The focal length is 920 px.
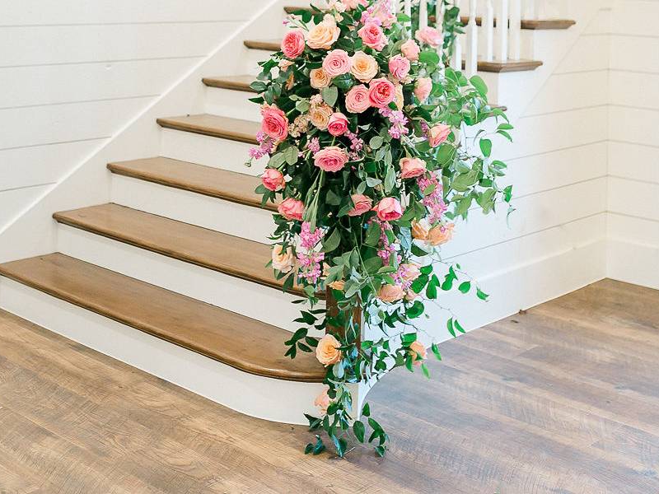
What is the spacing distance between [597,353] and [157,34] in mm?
2283

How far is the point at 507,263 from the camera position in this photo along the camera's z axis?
3629 millimetres

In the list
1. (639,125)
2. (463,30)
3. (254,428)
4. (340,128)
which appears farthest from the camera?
(639,125)

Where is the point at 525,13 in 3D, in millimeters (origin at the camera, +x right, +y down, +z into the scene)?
(748, -893, 3530)

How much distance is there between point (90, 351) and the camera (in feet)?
10.7

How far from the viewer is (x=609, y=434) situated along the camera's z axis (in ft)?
8.75

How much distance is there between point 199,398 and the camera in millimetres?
2906

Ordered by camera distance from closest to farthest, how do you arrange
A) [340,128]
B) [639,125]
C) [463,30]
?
[340,128]
[463,30]
[639,125]

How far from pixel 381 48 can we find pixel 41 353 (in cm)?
170

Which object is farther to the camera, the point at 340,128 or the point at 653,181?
the point at 653,181

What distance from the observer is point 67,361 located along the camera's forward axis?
3176 millimetres

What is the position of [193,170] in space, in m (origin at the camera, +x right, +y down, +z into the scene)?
(-0.56, -0.31, 3.78)

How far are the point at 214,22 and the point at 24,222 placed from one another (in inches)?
50.2

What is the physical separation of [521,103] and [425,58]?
1.22 metres

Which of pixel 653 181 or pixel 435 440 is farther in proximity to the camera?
pixel 653 181

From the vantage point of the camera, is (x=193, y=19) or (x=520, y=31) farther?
(x=193, y=19)

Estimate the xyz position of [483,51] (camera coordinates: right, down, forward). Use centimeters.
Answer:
(56, -72, 338)

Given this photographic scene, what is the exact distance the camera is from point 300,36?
2.31 meters

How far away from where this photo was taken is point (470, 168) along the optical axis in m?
2.49

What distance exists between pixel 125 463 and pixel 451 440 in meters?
0.91

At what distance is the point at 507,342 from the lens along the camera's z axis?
11.1 feet

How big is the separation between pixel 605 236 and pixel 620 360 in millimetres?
1050

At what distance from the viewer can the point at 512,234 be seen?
11.9 feet
